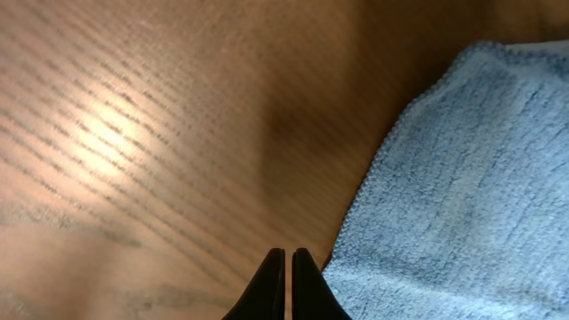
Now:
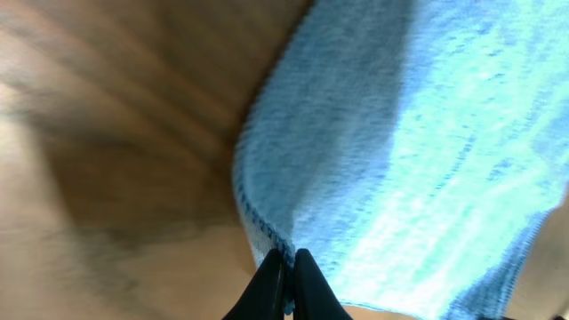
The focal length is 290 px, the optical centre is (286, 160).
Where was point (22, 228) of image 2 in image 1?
[96, 285]
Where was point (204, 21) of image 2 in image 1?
[197, 190]
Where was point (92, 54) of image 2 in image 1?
[137, 207]
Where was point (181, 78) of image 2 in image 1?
[183, 218]
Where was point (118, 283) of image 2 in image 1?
out of view
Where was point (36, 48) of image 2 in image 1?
[113, 205]
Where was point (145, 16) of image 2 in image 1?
[164, 189]
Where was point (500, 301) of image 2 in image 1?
out of view
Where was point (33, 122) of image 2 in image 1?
[107, 236]
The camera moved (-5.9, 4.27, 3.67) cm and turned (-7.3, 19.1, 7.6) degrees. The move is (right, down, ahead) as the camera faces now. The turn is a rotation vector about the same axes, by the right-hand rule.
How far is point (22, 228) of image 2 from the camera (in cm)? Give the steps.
Same point in image 1: (96, 285)
Lens distortion: small
Without the rotation = (96, 285) rotated by (7.3, -19.1, -7.6) degrees = (-44, 314)
Disparity in y = 314 - 228 = 86 px
Pixels from centre = 314 - 160 = 154 px
Depth = (focal length * move down - pixels from centre * move ahead) / disparity = (290 * 4.27 - 154 * 3.67) / 86 = (1238.3 - 565.18) / 86 = 673.12 / 86 = 7.8 cm
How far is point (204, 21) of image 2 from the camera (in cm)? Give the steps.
Same point in image 1: (197, 190)
Lens distortion: small
Without the rotation = (197, 190) rotated by (7.3, -19.1, -7.6) degrees = (79, 175)
Disparity in y = 175 - 21 = 154 px
Pixels from centre = 175 - 160 = 15 px
Depth = (focal length * move down - pixels from centre * move ahead) / disparity = (290 * 4.27 - 15 * 3.67) / 154 = (1238.3 - 55.05) / 154 = 1183.25 / 154 = 7.7 cm
